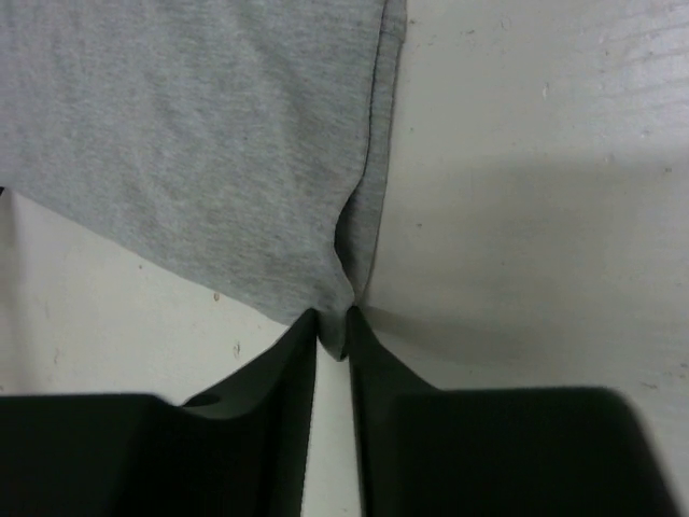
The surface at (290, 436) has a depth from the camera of 0.081 meters.
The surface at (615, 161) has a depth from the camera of 0.097 meters.
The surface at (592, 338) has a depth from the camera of 0.107 meters.
